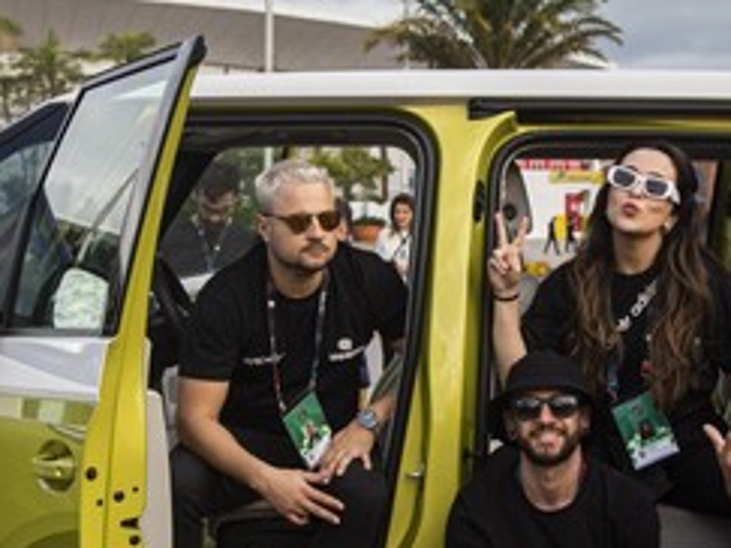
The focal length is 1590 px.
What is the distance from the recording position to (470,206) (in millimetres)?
3719

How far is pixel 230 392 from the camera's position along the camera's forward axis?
13.7 ft

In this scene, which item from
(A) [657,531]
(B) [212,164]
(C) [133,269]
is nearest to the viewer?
(C) [133,269]

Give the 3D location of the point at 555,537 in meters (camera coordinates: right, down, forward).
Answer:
(0.44, 0.61, 3.66)

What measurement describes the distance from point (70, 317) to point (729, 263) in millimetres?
2652

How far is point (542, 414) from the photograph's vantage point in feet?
11.6

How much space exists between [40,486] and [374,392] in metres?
1.20

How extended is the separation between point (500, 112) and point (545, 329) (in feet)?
1.89

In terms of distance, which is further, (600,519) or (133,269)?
(600,519)

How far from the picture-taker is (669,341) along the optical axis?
3840 mm

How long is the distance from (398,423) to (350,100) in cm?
77

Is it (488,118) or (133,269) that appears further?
(488,118)

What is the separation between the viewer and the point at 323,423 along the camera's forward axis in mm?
4055

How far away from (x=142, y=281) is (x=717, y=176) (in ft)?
9.04

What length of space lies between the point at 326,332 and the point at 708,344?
0.99 meters

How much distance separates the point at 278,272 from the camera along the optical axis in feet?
13.6

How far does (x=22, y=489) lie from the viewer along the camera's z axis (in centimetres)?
308

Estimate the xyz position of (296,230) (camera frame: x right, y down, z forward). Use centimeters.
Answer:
(-17, -11, 406)

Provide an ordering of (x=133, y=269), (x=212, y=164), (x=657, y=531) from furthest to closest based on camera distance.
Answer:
1. (x=212, y=164)
2. (x=657, y=531)
3. (x=133, y=269)

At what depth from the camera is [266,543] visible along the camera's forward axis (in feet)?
14.1

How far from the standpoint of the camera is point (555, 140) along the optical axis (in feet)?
12.6

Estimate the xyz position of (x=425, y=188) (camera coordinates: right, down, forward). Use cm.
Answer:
(14, -20, 377)
